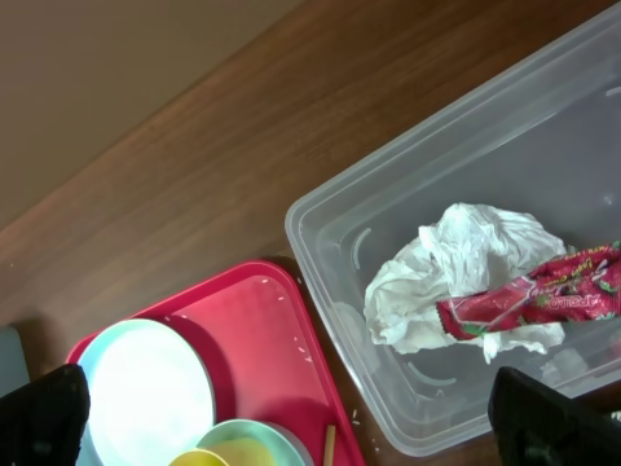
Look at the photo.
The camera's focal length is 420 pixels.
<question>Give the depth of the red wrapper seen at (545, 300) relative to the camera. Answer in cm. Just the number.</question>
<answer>30.2</answer>
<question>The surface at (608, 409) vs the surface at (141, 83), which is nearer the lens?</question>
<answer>surface at (608, 409)</answer>
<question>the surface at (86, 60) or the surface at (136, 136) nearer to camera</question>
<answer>surface at (86, 60)</answer>
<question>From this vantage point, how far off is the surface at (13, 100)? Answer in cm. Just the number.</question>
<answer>39.5</answer>
